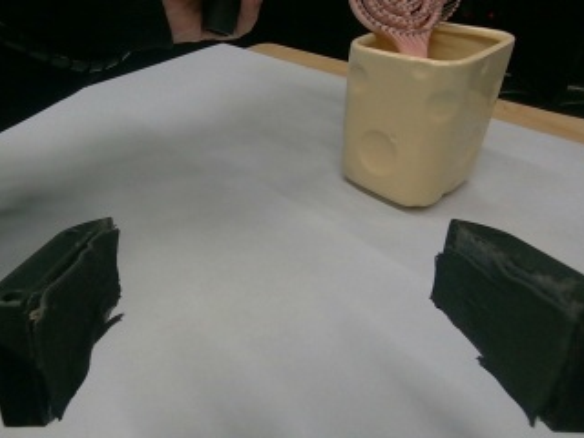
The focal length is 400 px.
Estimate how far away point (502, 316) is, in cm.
7.3
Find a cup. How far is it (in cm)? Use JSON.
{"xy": [422, 117], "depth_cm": 24.2}
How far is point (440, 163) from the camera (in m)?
0.262
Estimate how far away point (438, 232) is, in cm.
27.1
